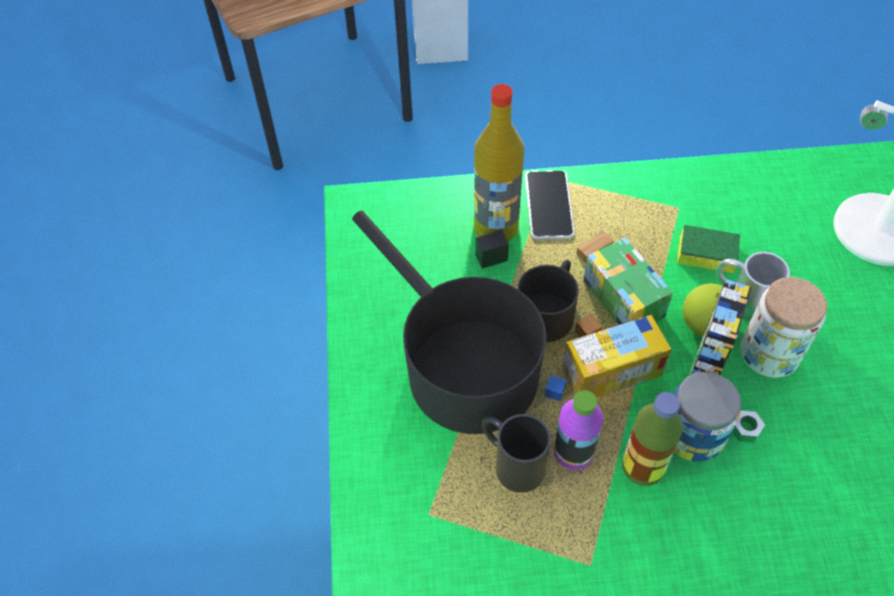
Distance of the box at column 616, row 358 from the lens? Roughly is fine.
Answer: Estimated at 1.3 m.
Distance of the spot at pixel column 643, row 357 from the lens? Roughly is fine.
Answer: Estimated at 1.3 m.
Distance of the sponge at column 708, row 248 from the lens? Roughly is fine.
Answer: Estimated at 1.5 m.
Distance of the spot at pixel column 194, row 10 from the lens? Roughly is fine.
Answer: Estimated at 2.8 m.
